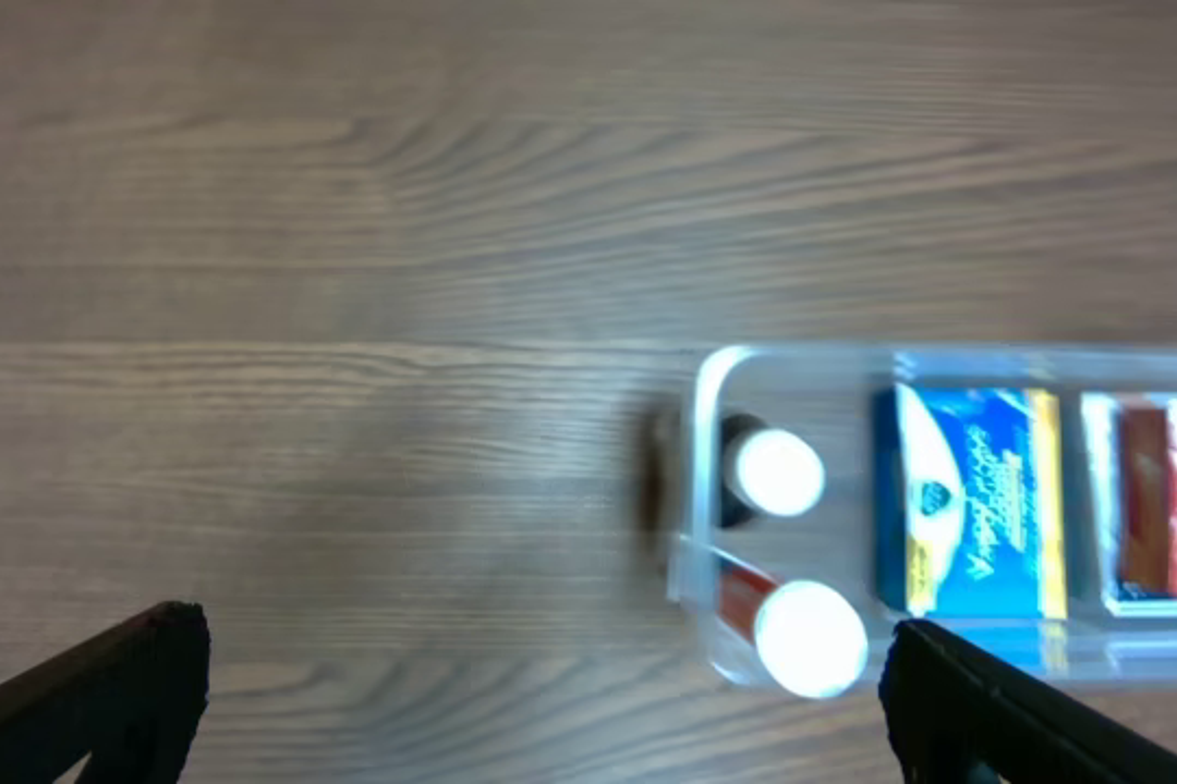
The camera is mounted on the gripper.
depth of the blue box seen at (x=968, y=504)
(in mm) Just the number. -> 346
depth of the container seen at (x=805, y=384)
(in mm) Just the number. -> 381
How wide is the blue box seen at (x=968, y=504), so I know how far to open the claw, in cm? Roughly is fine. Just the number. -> 9
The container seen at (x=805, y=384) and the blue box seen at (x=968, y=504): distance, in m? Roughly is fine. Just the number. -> 0.10
